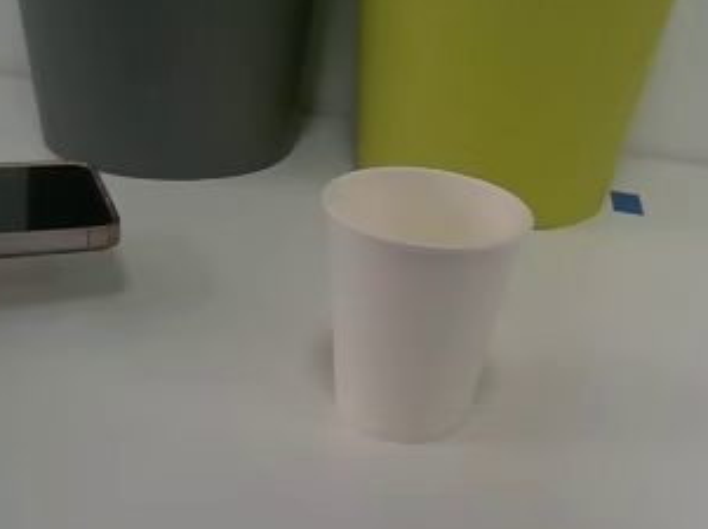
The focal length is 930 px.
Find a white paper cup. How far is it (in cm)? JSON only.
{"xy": [417, 280], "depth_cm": 29.0}
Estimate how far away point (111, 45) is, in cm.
49.0
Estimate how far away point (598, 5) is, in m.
0.455
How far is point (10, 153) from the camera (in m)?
0.546
